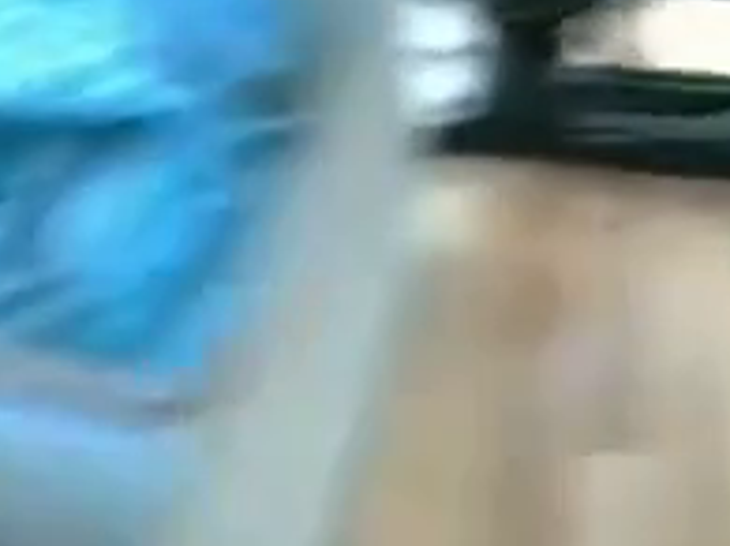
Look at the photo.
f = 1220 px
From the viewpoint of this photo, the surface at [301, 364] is 44.8 cm away.
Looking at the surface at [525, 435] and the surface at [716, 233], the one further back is the surface at [716, 233].
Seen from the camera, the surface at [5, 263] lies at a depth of 39.8 cm.
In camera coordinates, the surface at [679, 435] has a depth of 56.2 cm.
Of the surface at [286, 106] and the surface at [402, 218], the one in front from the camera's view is the surface at [286, 106].
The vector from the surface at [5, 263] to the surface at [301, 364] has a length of 10.6 cm.
